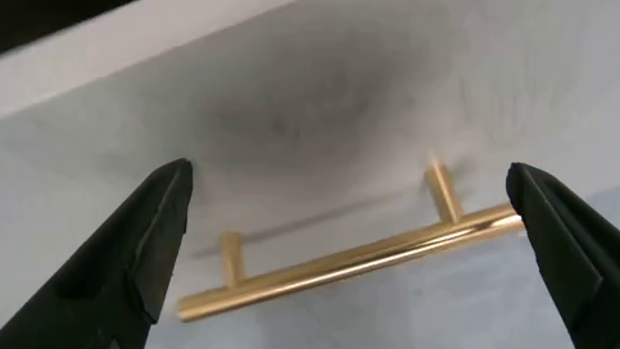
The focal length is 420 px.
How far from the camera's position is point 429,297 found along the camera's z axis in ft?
1.824

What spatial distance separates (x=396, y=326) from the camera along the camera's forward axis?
1.864 feet

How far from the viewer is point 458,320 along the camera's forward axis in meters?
0.545

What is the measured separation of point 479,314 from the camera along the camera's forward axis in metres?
0.537

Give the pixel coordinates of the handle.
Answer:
(349,262)
